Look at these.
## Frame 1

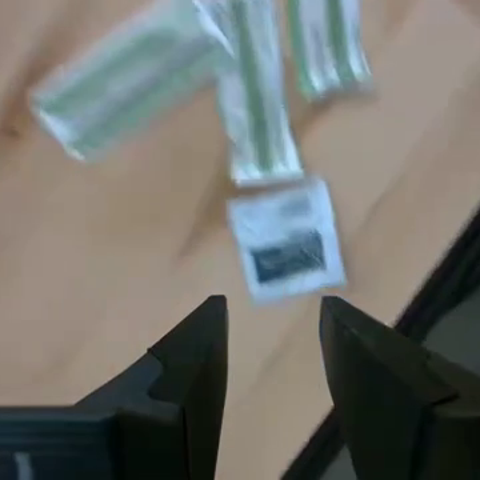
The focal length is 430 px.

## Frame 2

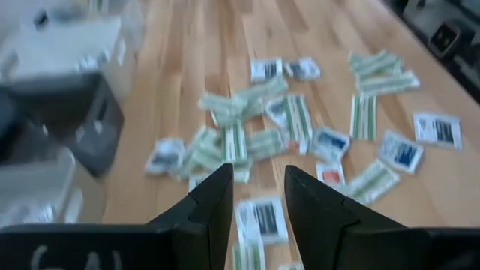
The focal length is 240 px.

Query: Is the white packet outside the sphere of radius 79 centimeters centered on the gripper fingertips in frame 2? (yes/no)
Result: No.
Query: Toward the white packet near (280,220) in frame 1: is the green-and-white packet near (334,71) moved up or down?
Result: Down.
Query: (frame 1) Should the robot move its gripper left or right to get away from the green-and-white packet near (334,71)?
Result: Left.
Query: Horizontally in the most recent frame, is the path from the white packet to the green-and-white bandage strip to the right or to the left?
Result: Left.
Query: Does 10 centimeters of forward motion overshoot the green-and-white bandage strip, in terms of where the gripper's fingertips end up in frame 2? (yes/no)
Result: No.
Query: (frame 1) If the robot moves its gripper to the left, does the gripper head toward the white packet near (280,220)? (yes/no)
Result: No.
